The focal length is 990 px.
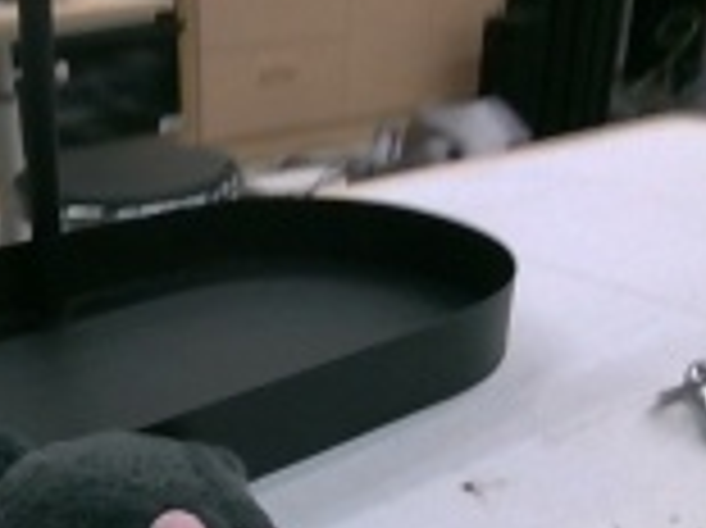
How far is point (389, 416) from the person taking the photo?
12.21 inches

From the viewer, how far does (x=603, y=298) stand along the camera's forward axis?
42.3 centimetres

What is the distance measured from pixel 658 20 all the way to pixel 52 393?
3.827 m

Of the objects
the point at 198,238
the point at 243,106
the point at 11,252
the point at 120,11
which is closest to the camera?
the point at 11,252

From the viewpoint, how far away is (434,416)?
31.8cm

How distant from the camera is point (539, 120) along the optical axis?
1.696 meters

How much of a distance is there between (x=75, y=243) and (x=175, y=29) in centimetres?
262.6

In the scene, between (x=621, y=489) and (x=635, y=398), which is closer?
(x=621, y=489)

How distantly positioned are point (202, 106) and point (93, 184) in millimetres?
1801

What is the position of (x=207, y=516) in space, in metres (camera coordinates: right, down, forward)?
(-0.026, 0.044, 0.168)

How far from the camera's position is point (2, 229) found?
2009 millimetres

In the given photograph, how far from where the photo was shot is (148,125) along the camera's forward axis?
292.3 centimetres

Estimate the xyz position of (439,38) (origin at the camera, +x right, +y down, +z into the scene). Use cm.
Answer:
(27.5, -77.2, 363.1)

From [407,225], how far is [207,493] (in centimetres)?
26.8

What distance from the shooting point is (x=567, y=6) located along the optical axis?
1.620 metres

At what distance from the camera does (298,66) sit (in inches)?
128.07

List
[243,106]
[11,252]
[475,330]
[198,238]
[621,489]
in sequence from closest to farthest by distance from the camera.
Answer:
[621,489]
[475,330]
[11,252]
[198,238]
[243,106]

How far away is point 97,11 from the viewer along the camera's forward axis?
5.419 feet

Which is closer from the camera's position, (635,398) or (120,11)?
(635,398)

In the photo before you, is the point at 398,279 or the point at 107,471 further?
the point at 398,279

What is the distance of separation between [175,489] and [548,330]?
24.4 centimetres

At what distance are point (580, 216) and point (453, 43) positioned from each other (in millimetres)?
3241

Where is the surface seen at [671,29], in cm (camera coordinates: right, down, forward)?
(108.7, -81.0, 383.4)
